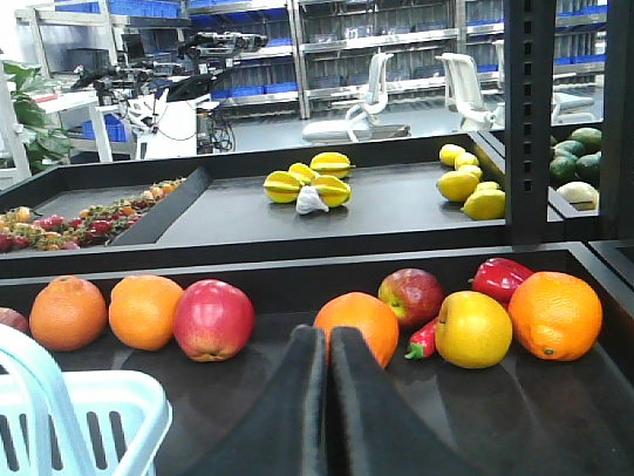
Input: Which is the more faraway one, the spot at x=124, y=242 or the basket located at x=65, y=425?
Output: spot at x=124, y=242
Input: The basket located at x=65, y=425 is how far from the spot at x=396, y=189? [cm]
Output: 112
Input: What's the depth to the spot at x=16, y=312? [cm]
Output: 78
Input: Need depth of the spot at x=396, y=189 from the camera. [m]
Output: 1.34
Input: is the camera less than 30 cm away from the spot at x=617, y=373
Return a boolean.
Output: false
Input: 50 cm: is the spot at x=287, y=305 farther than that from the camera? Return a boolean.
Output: true
